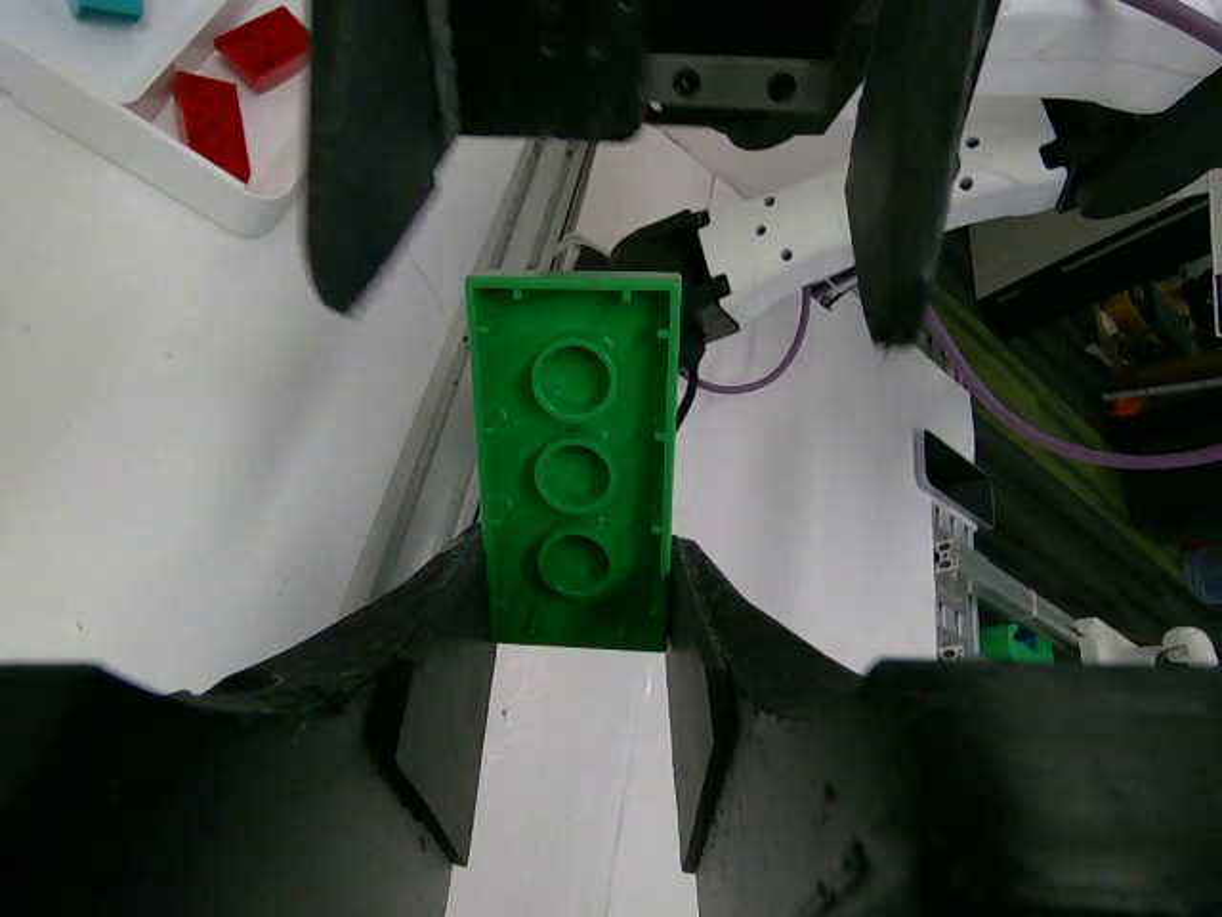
the spot where the red lego @ (264, 48) is: what camera-relative move (left/right, up/down, forward/back) gets the dark green lego @ (575, 352) there?
Answer:
Left 21.5 cm, up 24.7 cm, forward 35.5 cm
Horizontal centring check: should the white tray @ (125, 90) move left or right, with the camera held still?
Answer:
Right
To be placed on the white tray @ (125, 90), does the dark green lego @ (575, 352) have to go down or up in the frame?
Answer:
Up
Is the dark green lego @ (575, 352) too wide to be grasped by fingers that can open only to 2 cm? True or false?
Answer:
True
Is the white tray @ (125, 90) at a larger or smaller distance from the camera than the dark green lego @ (575, 352)? Say farther or closer.
Answer:
Farther
